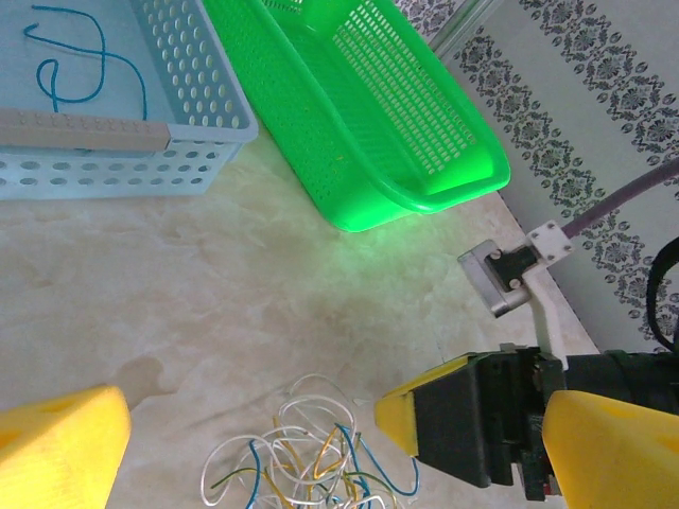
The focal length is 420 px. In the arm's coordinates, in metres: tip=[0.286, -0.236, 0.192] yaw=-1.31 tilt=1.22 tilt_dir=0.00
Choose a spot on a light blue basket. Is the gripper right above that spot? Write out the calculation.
Light blue basket: pixel (92, 148)
Where the gripper would land: (134, 508)
Gap right in the picture ~ -0.083 m
Gap up in the picture ~ 0.145 m
Picture right, in the arm's axes = (cos(yaw), sin(yaw)) = (cos(-1.31), sin(-1.31)) = (0.258, -0.966)
Picture up, in the arm's axes = (-sin(yaw), cos(yaw)) = (0.966, 0.258)
Move = gap right * picture right + gap up * picture up = -0.083 * (0.258, -0.966) + 0.145 * (0.966, 0.258) = (0.119, 0.118) m
Goal = tip + move = (0.286, -0.236) + (0.119, 0.118) = (0.405, -0.118) m
Length of the move = sqrt(0.119**2 + 0.118**2) = 0.168 m
Lined up (within 0.02 m)? 0.168 >= 0.02, so no
